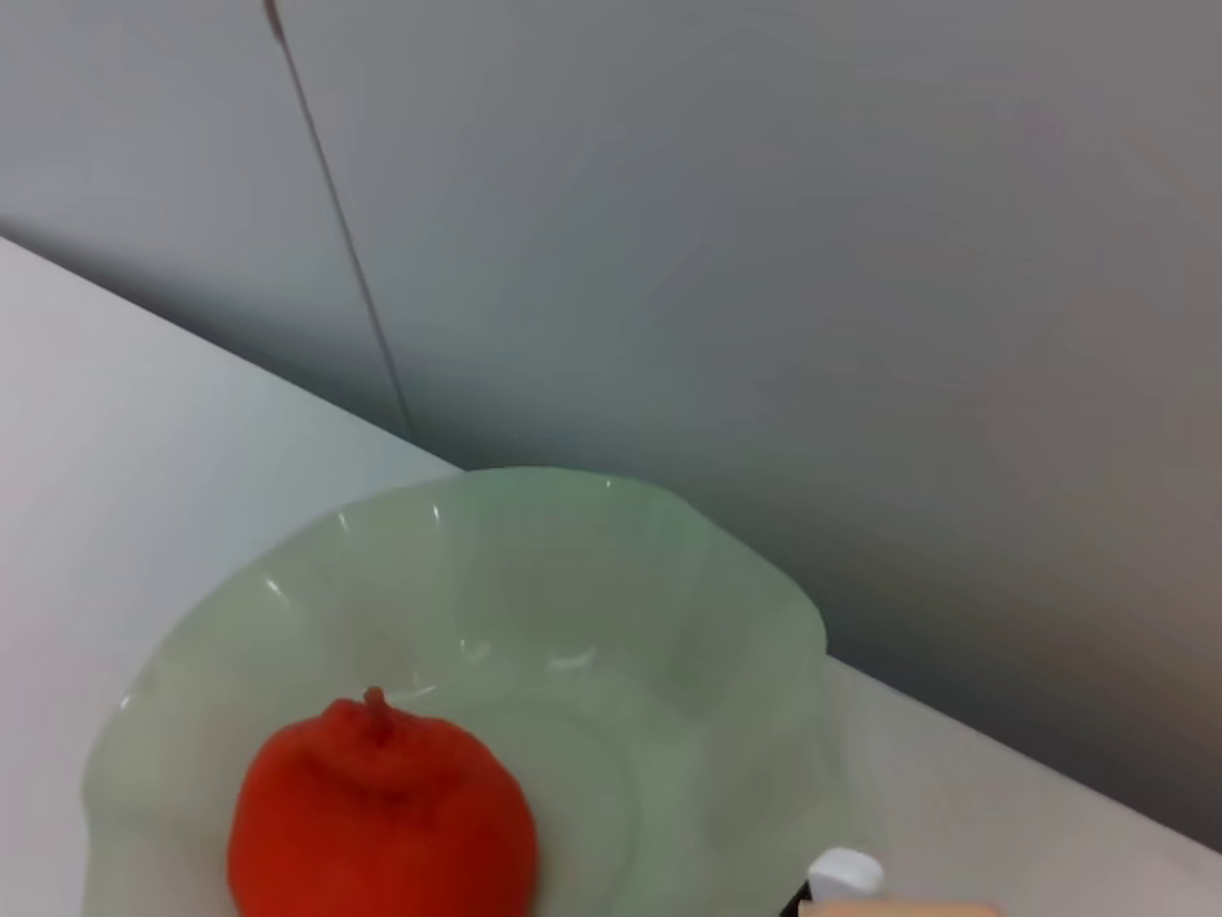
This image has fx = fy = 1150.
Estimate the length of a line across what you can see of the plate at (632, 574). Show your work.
Actual span ≈ 21.1 cm
Edges: (126, 692), (831, 692)
Apparent span = 831 - 126 = 705 px
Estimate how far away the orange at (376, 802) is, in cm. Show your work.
Actual span ≈ 8.0 cm
Edges: (237, 802), (526, 802)
Apparent span = 526 - 237 = 289 px
Depth = focal length · actual span / apparent span = 1150 · 8.0 / 289 = 31.8 cm
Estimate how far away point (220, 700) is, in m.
0.37
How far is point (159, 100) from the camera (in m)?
0.52
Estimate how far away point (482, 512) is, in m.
0.40
